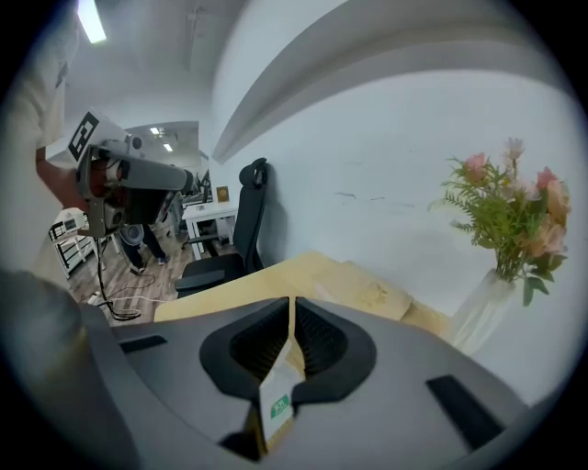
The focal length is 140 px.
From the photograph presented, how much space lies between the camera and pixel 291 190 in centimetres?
64.6

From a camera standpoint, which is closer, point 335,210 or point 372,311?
point 372,311

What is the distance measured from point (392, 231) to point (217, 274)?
0.700 meters

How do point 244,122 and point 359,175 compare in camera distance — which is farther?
point 244,122

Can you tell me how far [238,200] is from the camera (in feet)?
4.724

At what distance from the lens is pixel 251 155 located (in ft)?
3.075

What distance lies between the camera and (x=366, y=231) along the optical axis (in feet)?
1.291

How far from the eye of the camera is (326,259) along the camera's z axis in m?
0.528

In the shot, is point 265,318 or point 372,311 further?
point 372,311

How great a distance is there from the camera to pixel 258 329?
0.226 feet

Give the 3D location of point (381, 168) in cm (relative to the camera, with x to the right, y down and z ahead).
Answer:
(23.4, -16.8, 31.2)

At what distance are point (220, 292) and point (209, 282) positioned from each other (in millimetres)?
221

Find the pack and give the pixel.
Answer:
(274, 403)

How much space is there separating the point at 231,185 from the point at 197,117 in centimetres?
129.9

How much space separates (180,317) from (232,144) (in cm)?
155.2

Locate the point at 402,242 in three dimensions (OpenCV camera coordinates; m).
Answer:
(0.289, 0.029, 0.310)

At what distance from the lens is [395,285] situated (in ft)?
1.115

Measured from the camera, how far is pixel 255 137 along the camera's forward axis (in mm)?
822
